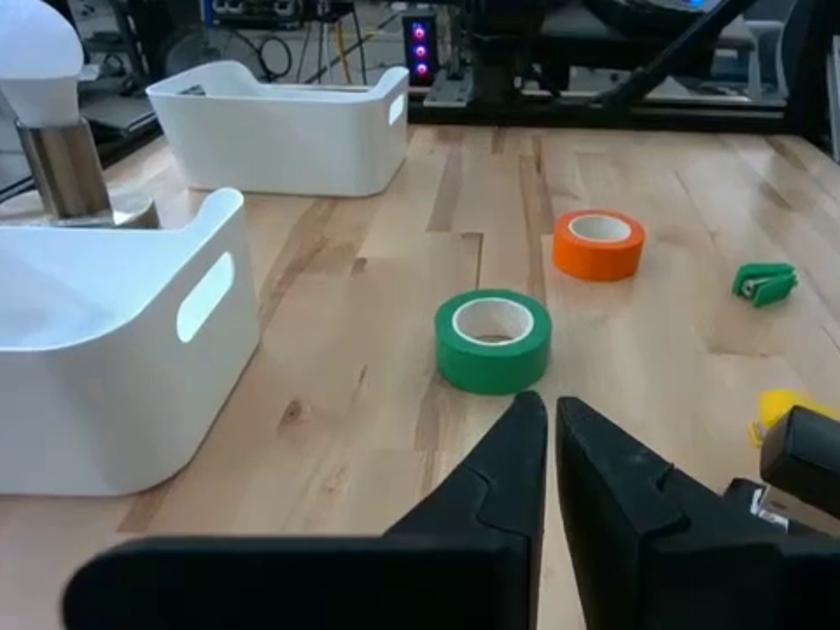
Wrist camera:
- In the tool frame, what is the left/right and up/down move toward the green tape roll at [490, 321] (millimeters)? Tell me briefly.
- You'd move 15 millimeters left and 53 millimeters down.
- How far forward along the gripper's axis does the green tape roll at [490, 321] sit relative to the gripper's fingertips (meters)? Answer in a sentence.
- For the fingertips to be even with the green tape roll at [490, 321], the arm must advance 0.200 meters.
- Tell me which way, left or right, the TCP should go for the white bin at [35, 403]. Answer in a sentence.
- In this image, the white bin at [35, 403] sits on the gripper's left.
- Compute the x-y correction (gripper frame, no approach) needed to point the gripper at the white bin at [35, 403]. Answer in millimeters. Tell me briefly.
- Shift 169 millimeters left and 37 millimeters down.
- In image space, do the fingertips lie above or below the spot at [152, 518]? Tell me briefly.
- In the photo, the fingertips are above the spot at [152, 518].
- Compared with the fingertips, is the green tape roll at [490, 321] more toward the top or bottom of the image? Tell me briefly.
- The green tape roll at [490, 321] is nearer the top of the image than the fingertips.
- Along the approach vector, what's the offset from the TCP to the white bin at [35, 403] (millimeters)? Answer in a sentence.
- Along the gripper's pointing direction, the white bin at [35, 403] lies ahead of the fingertips by 73 millimeters.
